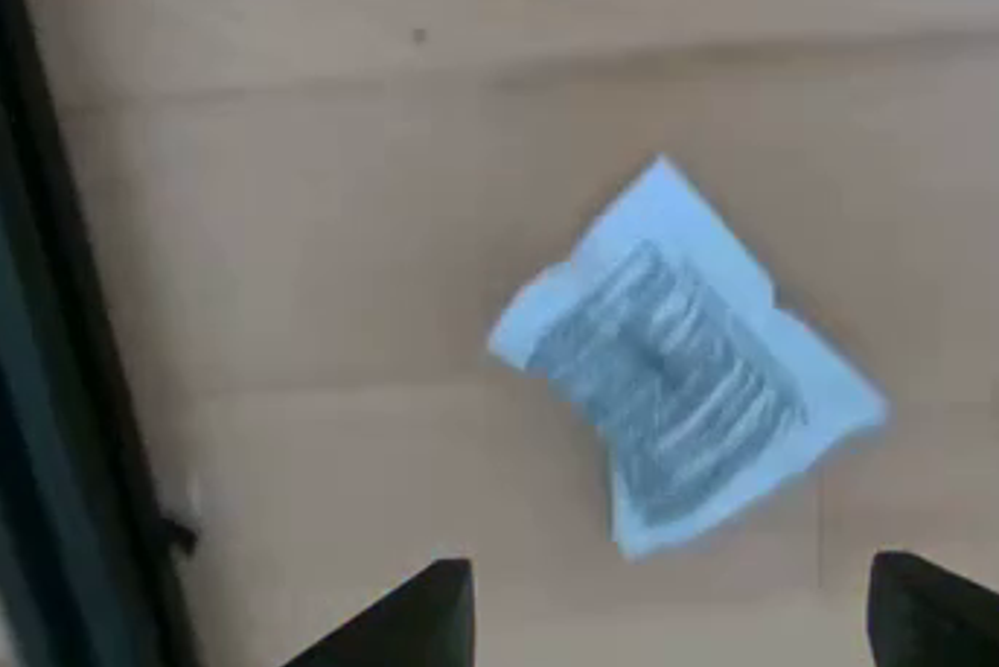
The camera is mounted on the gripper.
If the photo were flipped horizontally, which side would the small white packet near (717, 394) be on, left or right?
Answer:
left
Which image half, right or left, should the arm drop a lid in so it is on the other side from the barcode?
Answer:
left
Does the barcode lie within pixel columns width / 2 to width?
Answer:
yes
